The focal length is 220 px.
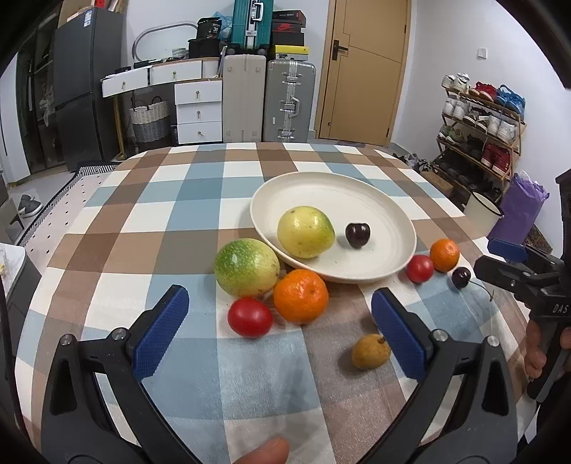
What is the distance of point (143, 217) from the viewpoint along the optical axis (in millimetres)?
250

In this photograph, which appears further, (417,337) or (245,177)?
(245,177)

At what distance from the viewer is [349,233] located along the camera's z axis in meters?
0.22

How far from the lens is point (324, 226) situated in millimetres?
194

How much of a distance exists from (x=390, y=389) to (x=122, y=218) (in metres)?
0.35

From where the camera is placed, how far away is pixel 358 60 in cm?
160.9

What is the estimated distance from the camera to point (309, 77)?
1.29m

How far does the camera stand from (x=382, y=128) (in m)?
2.12

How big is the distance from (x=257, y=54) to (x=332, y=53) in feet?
2.73

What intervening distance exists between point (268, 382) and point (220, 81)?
5.298ft

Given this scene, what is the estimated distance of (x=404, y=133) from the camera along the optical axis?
2019 mm

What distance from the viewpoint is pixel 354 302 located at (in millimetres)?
182

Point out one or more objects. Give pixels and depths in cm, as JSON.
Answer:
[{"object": "small brown longan", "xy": [370, 352], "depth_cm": 12.1}, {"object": "yellow-green passion fruit", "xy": [306, 232], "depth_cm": 18.8}, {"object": "white plate", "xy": [375, 203], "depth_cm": 29.6}, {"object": "green passion fruit", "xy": [246, 268], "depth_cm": 15.1}, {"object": "tomato", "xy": [250, 318], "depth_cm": 13.9}, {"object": "dark cherry", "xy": [358, 235], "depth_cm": 21.9}]

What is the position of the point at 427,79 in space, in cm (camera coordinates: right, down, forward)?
(146.0, -142.3, 144.3)

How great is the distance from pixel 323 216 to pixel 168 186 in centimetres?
25.0

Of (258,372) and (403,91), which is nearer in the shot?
(258,372)

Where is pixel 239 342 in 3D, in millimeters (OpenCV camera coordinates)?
(-30, 89, 146)

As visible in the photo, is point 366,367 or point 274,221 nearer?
point 366,367
